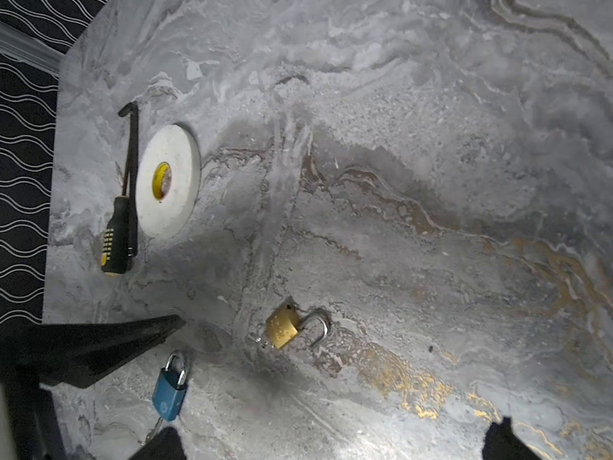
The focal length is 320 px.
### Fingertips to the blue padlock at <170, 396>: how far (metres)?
Approximately 0.28 meters.

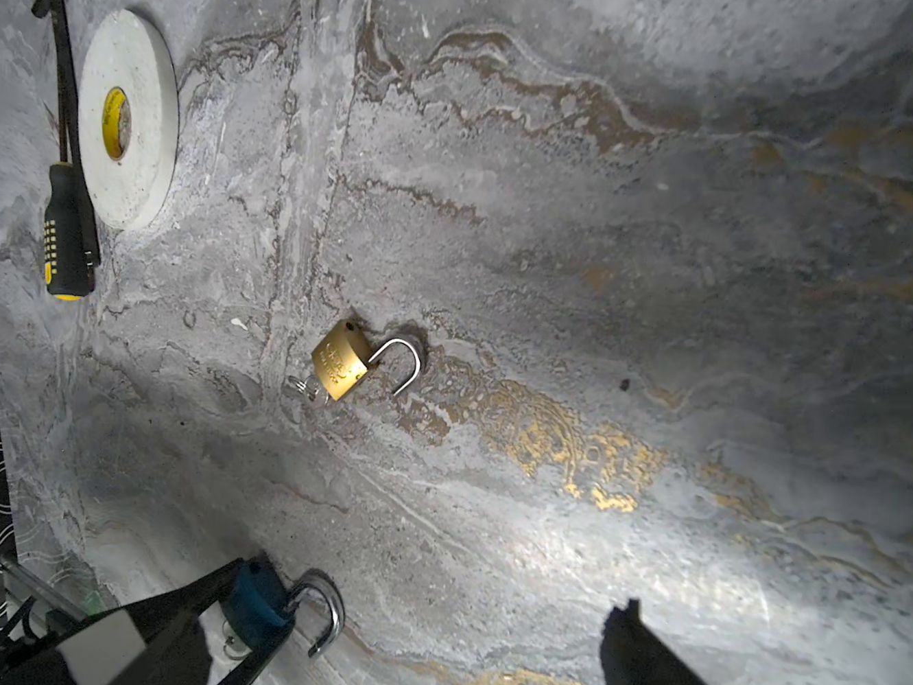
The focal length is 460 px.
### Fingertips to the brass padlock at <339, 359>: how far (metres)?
Approximately 0.12 meters.

